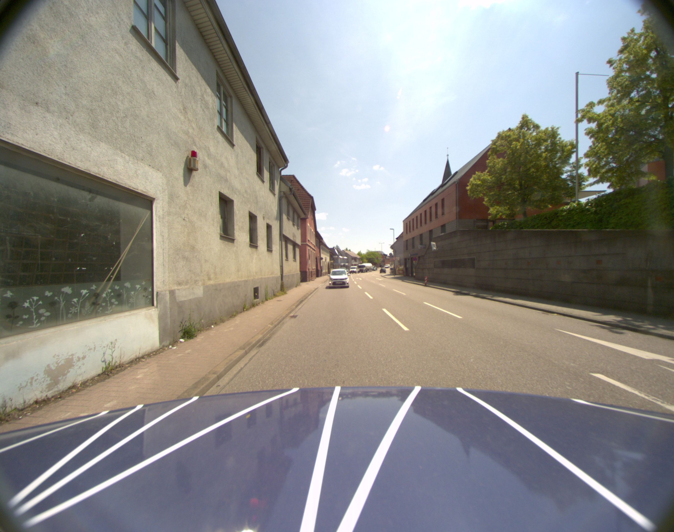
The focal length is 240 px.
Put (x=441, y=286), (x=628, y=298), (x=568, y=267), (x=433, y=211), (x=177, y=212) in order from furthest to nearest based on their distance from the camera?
(x=433, y=211) → (x=441, y=286) → (x=568, y=267) → (x=628, y=298) → (x=177, y=212)

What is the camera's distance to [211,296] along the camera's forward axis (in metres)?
5.83

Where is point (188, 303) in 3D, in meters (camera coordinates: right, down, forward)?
(-3.11, 0.72, 4.92)

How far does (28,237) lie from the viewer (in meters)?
2.79

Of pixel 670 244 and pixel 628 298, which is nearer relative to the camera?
pixel 670 244

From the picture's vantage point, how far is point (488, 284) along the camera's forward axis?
14176mm

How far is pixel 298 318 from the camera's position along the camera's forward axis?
8.01 metres

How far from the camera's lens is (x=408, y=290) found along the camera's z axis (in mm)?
17341

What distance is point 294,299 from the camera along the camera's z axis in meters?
11.8

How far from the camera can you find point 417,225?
112 ft

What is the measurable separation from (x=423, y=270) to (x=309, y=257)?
12.5 m

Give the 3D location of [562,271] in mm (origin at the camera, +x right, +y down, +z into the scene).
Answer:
(8904, 100, 9390)

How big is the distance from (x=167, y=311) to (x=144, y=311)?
1.33ft

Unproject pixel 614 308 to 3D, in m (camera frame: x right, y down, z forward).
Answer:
(8.87, 1.29, 7.61)

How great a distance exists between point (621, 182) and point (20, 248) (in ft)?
58.8

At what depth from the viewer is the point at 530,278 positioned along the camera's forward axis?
36.1 ft

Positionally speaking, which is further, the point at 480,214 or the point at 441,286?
the point at 480,214

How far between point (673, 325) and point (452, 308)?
212 inches

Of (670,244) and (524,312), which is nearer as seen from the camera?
(670,244)

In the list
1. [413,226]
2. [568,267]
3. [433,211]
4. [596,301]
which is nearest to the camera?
[596,301]

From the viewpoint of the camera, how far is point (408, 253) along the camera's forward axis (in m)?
38.2

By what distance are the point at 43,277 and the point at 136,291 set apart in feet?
3.38

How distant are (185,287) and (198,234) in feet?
4.13
